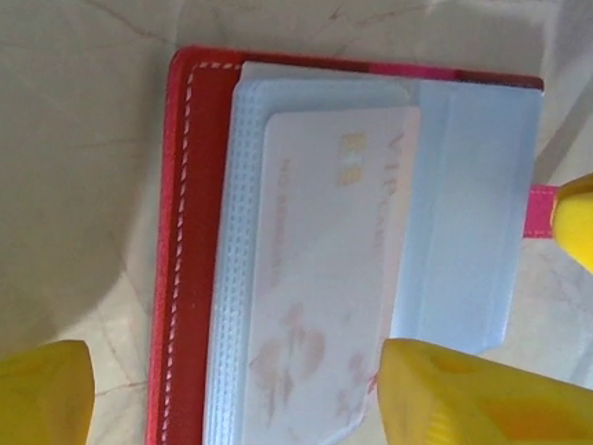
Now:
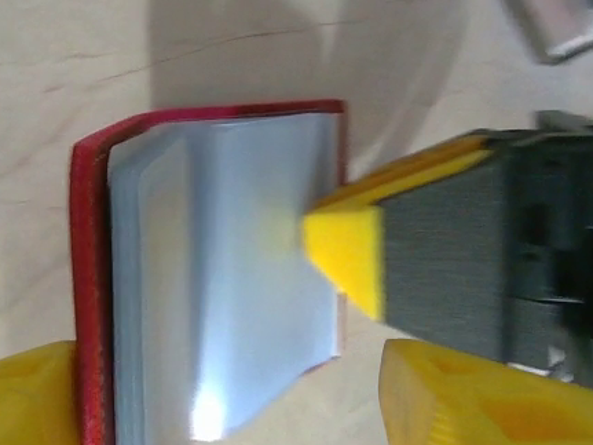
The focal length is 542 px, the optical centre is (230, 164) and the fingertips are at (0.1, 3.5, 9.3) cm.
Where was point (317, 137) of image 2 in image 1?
[526, 112]
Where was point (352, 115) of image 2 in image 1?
[544, 96]
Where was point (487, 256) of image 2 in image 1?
out of view
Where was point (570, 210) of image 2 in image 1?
out of view
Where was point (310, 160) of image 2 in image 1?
[518, 135]
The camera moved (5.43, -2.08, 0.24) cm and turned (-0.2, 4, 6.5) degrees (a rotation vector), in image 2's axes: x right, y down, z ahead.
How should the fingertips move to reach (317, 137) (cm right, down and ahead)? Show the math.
In image 1: (526, 112)
Lens distortion: small
Without the rotation = (526, 112) rotated by (0.2, -4, -6.5) degrees = (471, 82)
Disparity in x = 471 - 317 = 154 px
Pixels from centre = 471 - 230 = 241 px
Depth = (focal length * move right - pixels from centre * move ahead) / disparity = (542 * 5.43 - 241 * 0.24) / 154 = (2943.06 - 57.84) / 154 = 2885.22 / 154 = 18.7 cm
Right of the camera = (x - centre x) * depth / focal length = (317 - 230) * 18.7 / 542 = 3.0 cm
Down from the camera = (y - centre y) * depth / focal length = (137 - 164) * 18.7 / 542 = -0.9 cm
Offset = (right, down, depth) - fingertips = (3.0, -0.9, 18.7) - (0.1, 3.5, 9.3) = (2.9, -4.4, 9.4) cm
Is that point where the fingertips would close? no
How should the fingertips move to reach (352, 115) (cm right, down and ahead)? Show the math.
In image 1: (544, 96)
Lens distortion: small
Without the rotation = (544, 96) rotated by (0.2, -4, -6.5) degrees = (486, 65)
Disparity in x = 486 - 352 = 134 px
Pixels from centre = 486 - 230 = 256 px
Depth = (focal length * move right - pixels from centre * move ahead) / disparity = (542 * 5.43 - 256 * 0.24) / 134 = (2943.06 - 61.44) / 134 = 2881.62 / 134 = 21.5 cm
Right of the camera = (x - centre x) * depth / focal length = (352 - 230) * 21.5 / 542 = 4.8 cm
Down from the camera = (y - centre y) * depth / focal length = (115 - 164) * 21.5 / 542 = -1.9 cm
Offset = (right, down, depth) - fingertips = (4.8, -1.9, 21.5) - (0.1, 3.5, 9.3) = (4.7, -5.4, 12.2) cm
Is that point where the fingertips would close? no
